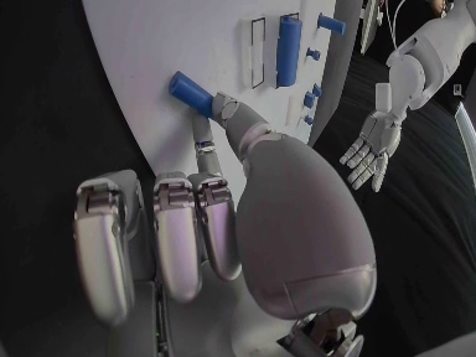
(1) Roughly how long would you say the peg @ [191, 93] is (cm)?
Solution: ~3.9 cm.
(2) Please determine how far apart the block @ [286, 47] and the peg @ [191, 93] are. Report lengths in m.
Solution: ~0.109 m.
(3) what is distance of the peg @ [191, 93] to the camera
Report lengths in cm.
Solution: ~11.8 cm.
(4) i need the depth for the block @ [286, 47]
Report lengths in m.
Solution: ~0.161 m.
